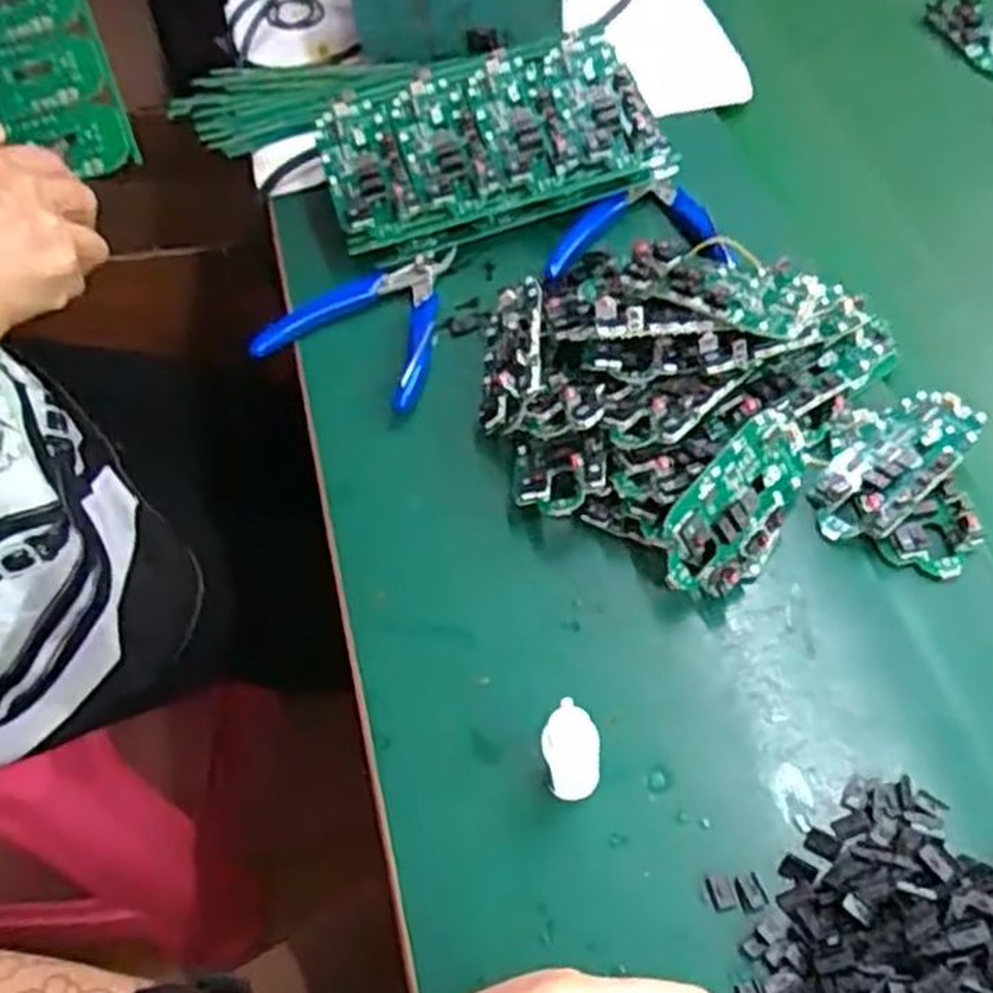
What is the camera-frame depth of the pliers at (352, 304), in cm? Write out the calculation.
Opposite edges: (251, 340), (436, 340)
Physical span across the view ≈ 10.7 cm
Span in the image = 436 − 251 = 185 px
Focal length ≈ 920 px
Depth = focal length × physical span / span in the image = 920 × 10.7 / 185 = 53.2 cm
